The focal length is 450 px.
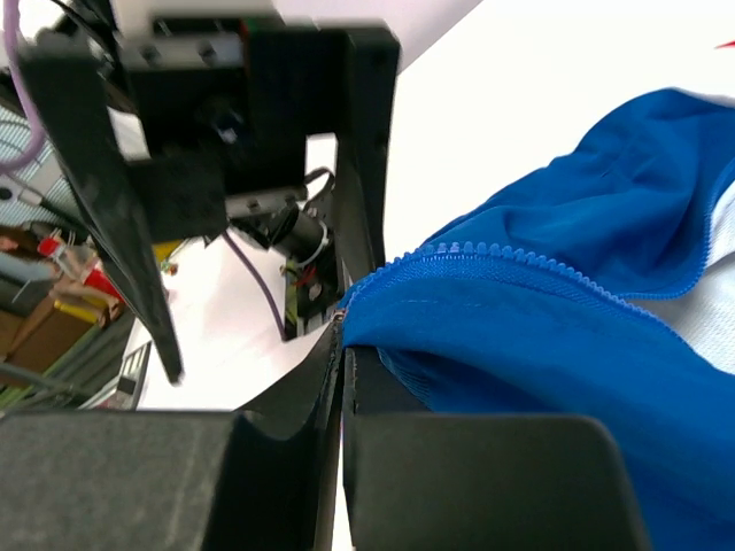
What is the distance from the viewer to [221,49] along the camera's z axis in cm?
17.8

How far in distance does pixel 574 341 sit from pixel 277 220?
433 millimetres

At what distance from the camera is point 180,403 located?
0.65 metres

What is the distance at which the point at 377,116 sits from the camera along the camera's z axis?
0.626 feet

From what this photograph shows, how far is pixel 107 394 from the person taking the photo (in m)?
0.80

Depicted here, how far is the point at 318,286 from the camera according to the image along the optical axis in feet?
1.79

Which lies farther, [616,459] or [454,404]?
[454,404]

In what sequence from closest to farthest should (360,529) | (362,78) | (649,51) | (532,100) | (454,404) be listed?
(360,529) → (454,404) → (362,78) → (649,51) → (532,100)

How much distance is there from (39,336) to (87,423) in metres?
5.07

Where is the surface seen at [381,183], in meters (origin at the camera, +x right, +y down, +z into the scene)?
(0.006, -0.044, 0.199)

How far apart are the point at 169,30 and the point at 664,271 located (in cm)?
26.1

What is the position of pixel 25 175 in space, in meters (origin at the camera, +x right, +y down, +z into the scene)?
(-0.591, -0.185, 0.767)

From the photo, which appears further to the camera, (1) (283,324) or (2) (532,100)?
(1) (283,324)

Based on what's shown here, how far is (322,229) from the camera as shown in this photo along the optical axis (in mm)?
571

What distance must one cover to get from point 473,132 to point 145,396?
0.66 meters

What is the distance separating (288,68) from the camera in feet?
0.60

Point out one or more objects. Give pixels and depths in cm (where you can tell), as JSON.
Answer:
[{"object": "blue cloth", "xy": [551, 344], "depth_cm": 11.7}, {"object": "zip teeth", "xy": [494, 250]}]

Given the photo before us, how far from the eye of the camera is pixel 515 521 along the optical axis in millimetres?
29
